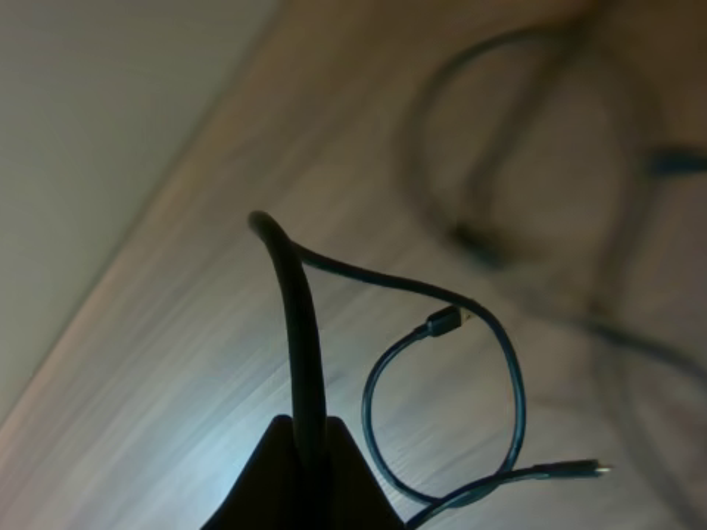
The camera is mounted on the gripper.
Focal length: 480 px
Tell me how far into the scene the spot at pixel (404, 495) sits, measured from the camera. Answer: The spot at pixel (404, 495) sits about 374 mm away.
Distance of the spot at pixel (67, 258) from the lens? Answer: Somewhere near 497 mm.
Estimate how far from the lens the spot at pixel (530, 230) is. Answer: 342 mm or so.
Between the spot at pixel (603, 27) and the spot at pixel (183, 114), which is nearer the lens? Answer: the spot at pixel (603, 27)
